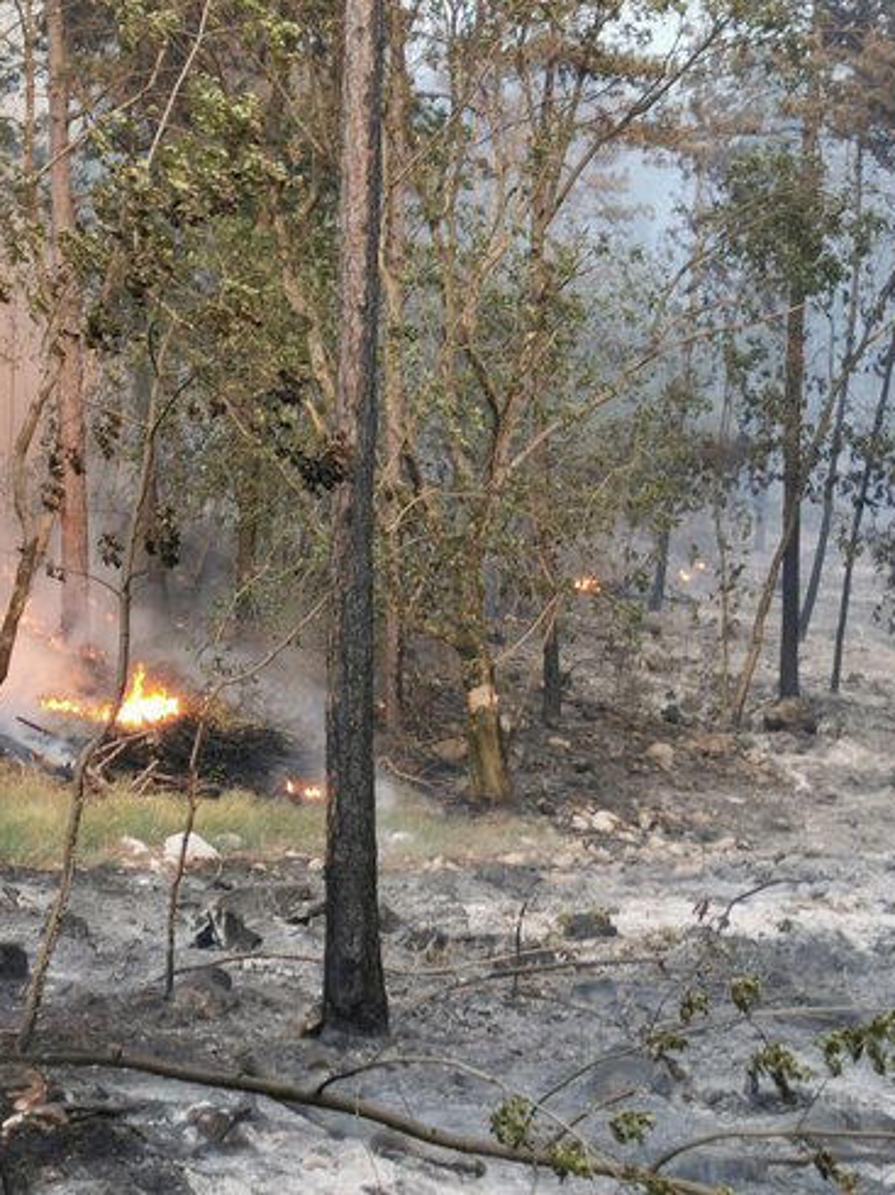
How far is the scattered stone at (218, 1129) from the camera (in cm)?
713.5
